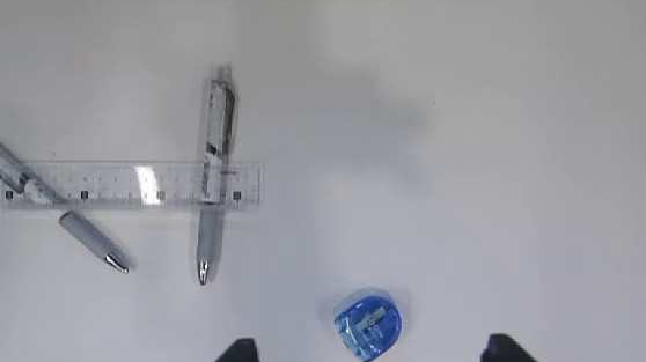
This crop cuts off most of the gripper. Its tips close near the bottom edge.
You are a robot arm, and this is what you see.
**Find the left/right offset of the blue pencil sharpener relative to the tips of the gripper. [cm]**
0.4 centimetres right

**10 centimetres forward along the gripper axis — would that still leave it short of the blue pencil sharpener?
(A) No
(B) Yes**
(B) Yes

